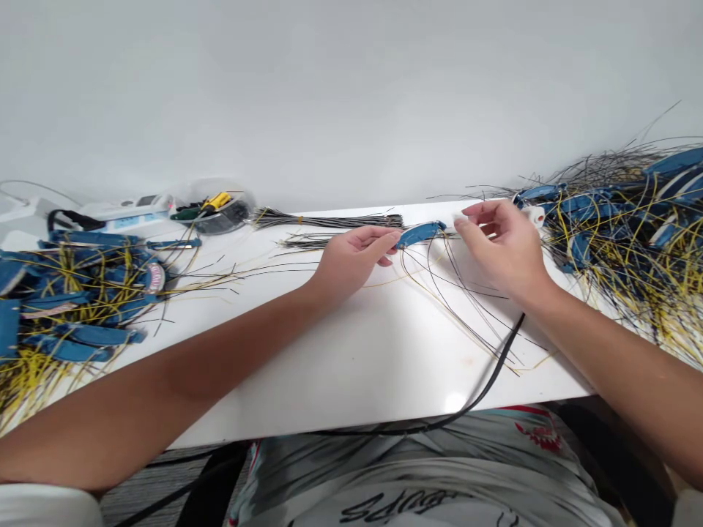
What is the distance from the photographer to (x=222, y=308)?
1.063 feet

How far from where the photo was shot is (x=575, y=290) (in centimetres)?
27.3

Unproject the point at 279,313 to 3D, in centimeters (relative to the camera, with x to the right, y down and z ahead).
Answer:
(-7.3, 6.8, 25.2)

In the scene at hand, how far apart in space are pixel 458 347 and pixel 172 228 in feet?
1.562

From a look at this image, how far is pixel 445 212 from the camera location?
15.56 inches

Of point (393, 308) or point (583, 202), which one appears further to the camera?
point (583, 202)

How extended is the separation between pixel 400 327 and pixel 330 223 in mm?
248

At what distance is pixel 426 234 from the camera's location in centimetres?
29.6

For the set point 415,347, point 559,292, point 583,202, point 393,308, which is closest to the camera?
point 559,292

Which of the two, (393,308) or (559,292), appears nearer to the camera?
(559,292)

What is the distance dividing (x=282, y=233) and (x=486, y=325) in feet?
1.145

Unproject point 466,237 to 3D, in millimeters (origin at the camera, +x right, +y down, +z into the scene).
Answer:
(129, -39, 241)

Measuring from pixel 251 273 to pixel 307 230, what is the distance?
4.88 inches

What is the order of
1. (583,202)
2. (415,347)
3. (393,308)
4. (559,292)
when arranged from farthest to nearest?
(583,202), (393,308), (415,347), (559,292)

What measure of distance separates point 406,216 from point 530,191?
0.761 feet

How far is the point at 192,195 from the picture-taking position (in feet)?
1.513

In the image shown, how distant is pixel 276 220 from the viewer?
0.396 metres

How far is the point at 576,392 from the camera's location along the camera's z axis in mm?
209

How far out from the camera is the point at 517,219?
22.1 cm

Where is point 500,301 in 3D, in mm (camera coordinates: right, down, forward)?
(191, 65, 273)

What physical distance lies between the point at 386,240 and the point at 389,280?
80 mm

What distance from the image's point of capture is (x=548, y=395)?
0.211 meters
